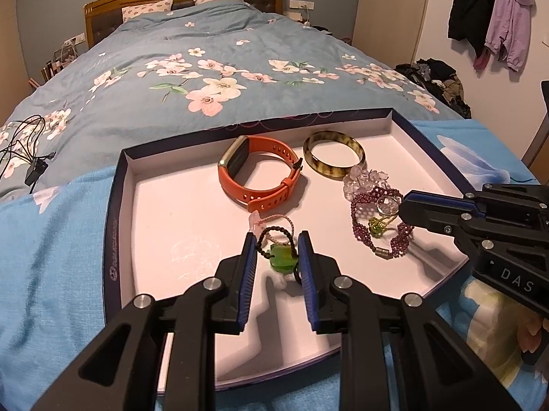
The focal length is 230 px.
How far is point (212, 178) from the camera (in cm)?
19.5
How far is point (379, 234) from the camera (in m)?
0.165
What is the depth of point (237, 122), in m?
0.380
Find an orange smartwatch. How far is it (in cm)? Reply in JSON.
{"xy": [262, 200], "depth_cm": 16.2}
